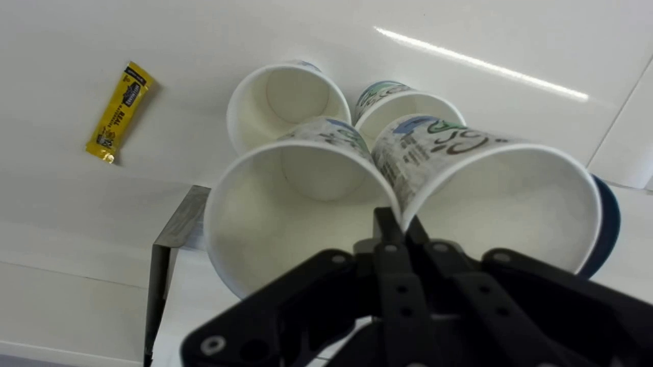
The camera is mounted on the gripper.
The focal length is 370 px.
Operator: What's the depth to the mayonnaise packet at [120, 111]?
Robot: 36.3 cm.
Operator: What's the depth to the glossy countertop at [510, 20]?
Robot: 33.8 cm.
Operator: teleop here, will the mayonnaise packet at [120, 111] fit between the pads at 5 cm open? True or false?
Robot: True.
